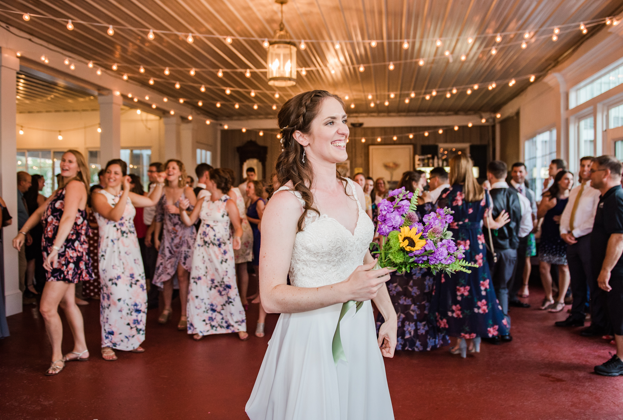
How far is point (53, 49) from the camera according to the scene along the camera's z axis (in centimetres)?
670

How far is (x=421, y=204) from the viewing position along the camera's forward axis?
4690 millimetres

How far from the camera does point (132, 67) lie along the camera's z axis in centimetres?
785

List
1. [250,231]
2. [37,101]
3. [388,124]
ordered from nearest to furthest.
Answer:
1. [250,231]
2. [37,101]
3. [388,124]

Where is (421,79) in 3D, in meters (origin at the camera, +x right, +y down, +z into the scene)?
(2.05, -2.45, 8.86)

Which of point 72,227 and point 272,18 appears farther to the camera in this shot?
point 272,18

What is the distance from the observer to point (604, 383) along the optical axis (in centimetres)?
338

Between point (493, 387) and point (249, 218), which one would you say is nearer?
point (493, 387)

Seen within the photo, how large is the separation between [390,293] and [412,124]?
30.5ft

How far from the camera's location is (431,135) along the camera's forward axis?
12.9 m

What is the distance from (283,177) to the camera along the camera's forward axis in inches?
62.4

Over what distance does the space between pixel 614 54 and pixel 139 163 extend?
10447 mm

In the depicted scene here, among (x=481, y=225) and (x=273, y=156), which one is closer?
(x=481, y=225)

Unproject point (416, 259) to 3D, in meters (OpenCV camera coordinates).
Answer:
(0.34, 0.16, 1.51)

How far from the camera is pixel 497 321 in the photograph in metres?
4.03

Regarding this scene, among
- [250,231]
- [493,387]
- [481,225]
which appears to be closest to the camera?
[493,387]

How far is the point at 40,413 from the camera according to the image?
287cm

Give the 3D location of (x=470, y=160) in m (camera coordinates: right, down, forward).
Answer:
(1.34, -0.41, 3.96)

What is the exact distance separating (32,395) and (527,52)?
7.57 metres

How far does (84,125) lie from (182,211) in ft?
29.0

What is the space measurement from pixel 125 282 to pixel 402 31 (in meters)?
4.65

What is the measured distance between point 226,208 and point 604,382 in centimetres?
344

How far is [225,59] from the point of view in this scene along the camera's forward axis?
740cm
